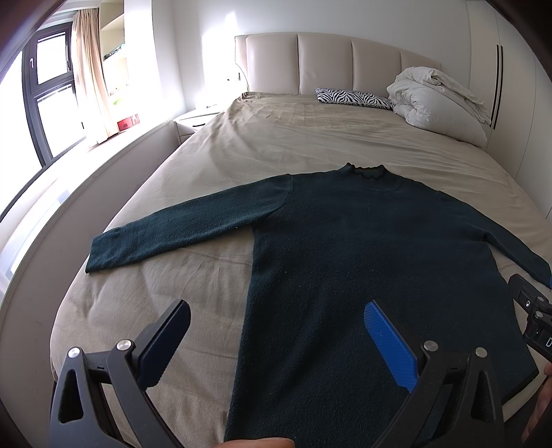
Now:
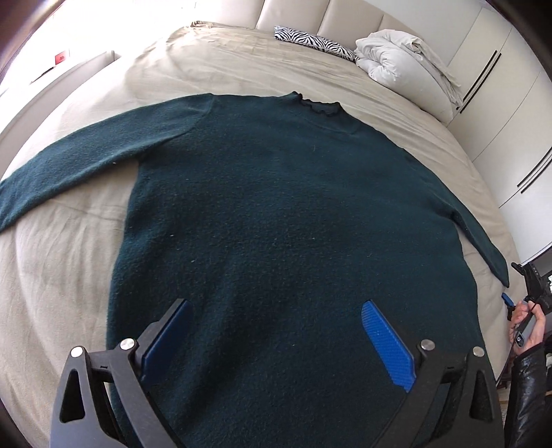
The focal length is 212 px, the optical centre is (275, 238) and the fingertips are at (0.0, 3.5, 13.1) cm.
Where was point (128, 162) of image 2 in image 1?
[244, 227]
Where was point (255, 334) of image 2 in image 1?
[338, 328]
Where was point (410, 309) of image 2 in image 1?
[445, 314]
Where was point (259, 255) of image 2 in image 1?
[339, 282]
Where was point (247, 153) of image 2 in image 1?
[324, 220]
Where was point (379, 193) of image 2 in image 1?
[418, 234]
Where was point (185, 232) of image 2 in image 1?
[293, 270]
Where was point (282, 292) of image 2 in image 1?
[354, 303]
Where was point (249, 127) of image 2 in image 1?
[321, 201]
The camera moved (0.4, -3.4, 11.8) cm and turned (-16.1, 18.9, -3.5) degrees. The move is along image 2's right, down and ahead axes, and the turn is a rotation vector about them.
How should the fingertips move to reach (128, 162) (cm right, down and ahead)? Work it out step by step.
In image 1: (244, 227)
Lens distortion: too large to triangulate
Estimated depth ≈ 18.1 cm
Right of the camera ≈ -16.2 cm
Down from the camera ≈ -8.4 cm
From the fingertips = (right, down, depth) - fingertips = (-16.2, -8.4, 18.1) - (0.0, 3.5, 13.1) = (-16.2, -11.9, 5.0) cm
Between the fingers? no
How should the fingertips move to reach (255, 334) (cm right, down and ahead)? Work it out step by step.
In image 1: (338, 328)
Lens distortion: small
Without the rotation = (338, 328) rotated by (16.1, -18.9, 3.5) degrees = (261, 263)
Disparity in y = 263 - 334 = -71 px
Pixels from centre = 263 - 238 = 25 px
Depth = (focal length * move down - pixels from centre * move ahead) / disparity = (212 * (-3.4) - 25 * 11.8) / (-71) = (-720.8 - 295) / (-71) = -1015.8 / (-71) = 14.3 cm
Right of the camera ≈ -1.4 cm
Down from the camera ≈ 7.1 cm
From the fingertips = (right, down, depth) - fingertips = (-1.4, 7.1, 14.3) - (0.0, 3.5, 13.1) = (-1.4, 3.6, 1.2) cm
Between the fingers? no
